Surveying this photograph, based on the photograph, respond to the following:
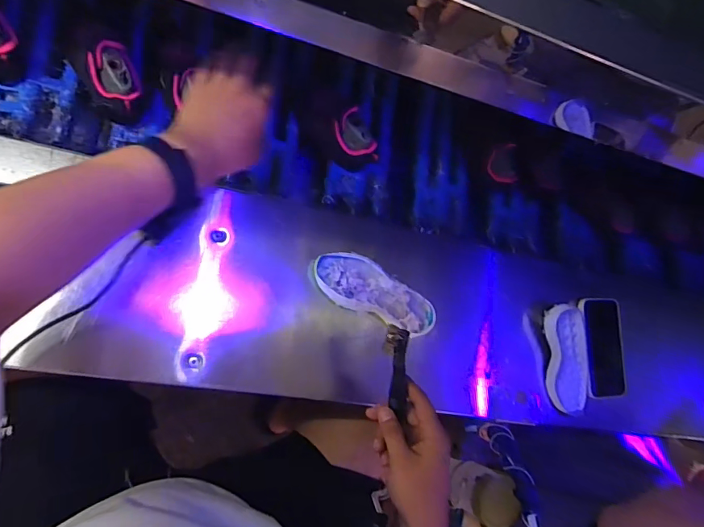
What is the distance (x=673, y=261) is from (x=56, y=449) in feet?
3.737

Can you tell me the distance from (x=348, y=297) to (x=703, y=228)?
0.707m

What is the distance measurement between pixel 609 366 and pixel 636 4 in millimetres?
566

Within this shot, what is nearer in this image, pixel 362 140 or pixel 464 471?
pixel 362 140

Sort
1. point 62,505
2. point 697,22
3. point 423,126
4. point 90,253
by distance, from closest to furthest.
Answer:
1. point 90,253
2. point 697,22
3. point 62,505
4. point 423,126

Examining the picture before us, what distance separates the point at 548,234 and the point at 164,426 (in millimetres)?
1027

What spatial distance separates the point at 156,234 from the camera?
0.464 m

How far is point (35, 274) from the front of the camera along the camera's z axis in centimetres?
33.5

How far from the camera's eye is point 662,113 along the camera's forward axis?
967 mm

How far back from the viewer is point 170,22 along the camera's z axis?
0.613m

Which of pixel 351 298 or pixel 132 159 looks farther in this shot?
pixel 351 298

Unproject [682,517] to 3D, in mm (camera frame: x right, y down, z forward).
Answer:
(363, 280, 504)

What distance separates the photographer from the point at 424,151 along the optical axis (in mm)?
745

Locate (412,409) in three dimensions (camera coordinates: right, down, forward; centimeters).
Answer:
(6.7, 16.1, 50.2)

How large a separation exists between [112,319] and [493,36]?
821 millimetres

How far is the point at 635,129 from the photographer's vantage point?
3.276 feet

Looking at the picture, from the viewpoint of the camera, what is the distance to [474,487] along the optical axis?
25.68 inches

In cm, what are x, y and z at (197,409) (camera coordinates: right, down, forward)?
(-41.8, 39.7, 122.3)

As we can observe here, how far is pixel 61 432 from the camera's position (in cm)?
58.4

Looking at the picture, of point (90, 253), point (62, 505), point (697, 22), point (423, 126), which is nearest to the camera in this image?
point (90, 253)

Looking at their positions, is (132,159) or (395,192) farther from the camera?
(395,192)

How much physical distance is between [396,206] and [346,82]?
20.6 cm

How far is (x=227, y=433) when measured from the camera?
1.240 meters
